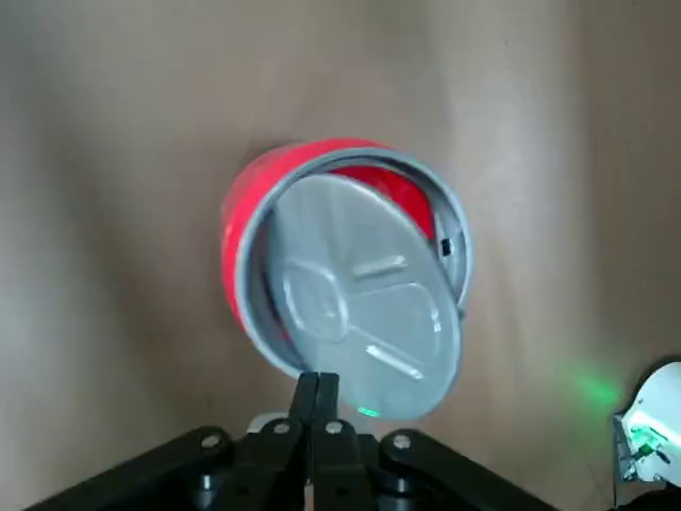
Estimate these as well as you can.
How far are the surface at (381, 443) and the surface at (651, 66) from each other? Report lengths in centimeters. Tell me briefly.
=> distance from the surface at (381, 443) to the surface at (651, 66) is roughly 66.8 centimeters
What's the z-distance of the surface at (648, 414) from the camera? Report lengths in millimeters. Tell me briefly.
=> The surface at (648, 414) has a depth from the camera of 659 millimeters.
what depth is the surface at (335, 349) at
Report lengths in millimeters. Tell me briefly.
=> From the viewpoint of this photo, the surface at (335, 349) is 274 millimeters away.
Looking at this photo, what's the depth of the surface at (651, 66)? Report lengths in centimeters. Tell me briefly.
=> From the viewpoint of this photo, the surface at (651, 66) is 54.6 centimeters away.
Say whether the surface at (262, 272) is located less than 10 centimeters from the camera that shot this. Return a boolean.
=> false
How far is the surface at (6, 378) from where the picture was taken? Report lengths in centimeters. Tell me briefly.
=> The distance from the camera to the surface at (6, 378) is 42.0 centimeters.
